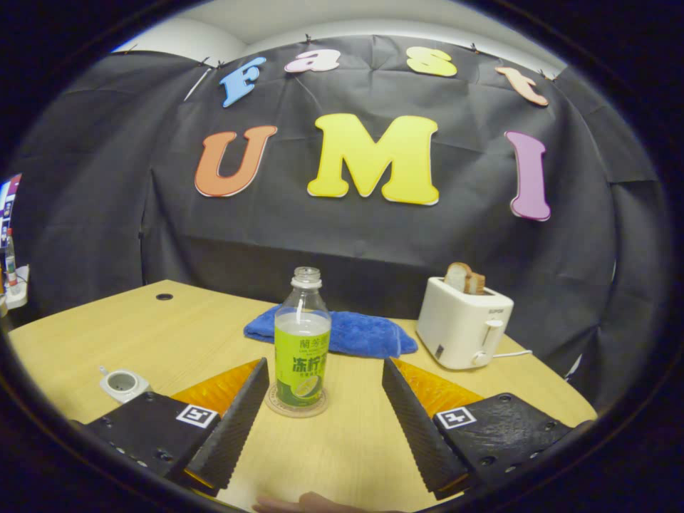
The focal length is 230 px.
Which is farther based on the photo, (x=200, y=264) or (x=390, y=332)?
(x=200, y=264)

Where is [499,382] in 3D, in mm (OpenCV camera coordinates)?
(291, 252, 273)

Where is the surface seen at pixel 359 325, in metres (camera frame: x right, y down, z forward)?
(0.040, 0.174, 0.482)

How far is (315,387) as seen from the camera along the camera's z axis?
0.22 metres

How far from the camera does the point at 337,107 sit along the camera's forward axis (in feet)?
1.84

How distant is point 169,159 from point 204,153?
245mm

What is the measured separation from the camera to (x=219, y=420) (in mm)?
60

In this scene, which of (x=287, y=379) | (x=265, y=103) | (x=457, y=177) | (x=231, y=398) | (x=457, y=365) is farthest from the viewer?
(x=265, y=103)

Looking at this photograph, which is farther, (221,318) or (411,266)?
(411,266)

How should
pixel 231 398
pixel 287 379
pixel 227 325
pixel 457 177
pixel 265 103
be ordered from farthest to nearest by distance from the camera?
pixel 265 103, pixel 457 177, pixel 227 325, pixel 287 379, pixel 231 398

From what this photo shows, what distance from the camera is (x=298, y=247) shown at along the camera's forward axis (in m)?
0.59

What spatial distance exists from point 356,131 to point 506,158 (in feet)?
1.41

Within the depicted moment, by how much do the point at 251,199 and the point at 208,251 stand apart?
0.809 ft

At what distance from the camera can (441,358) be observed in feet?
1.17

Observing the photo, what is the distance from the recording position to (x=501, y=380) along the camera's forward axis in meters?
0.28

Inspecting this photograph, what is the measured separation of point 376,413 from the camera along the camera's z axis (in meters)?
0.23

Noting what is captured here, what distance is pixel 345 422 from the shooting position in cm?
21.1

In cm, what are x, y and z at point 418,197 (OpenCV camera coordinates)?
(19.0, -16.7, 52.4)

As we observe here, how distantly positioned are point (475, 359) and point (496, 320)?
86mm

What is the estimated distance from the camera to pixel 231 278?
2.118ft

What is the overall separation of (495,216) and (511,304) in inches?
11.14

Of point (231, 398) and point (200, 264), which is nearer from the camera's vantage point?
point (231, 398)

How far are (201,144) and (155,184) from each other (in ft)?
0.98
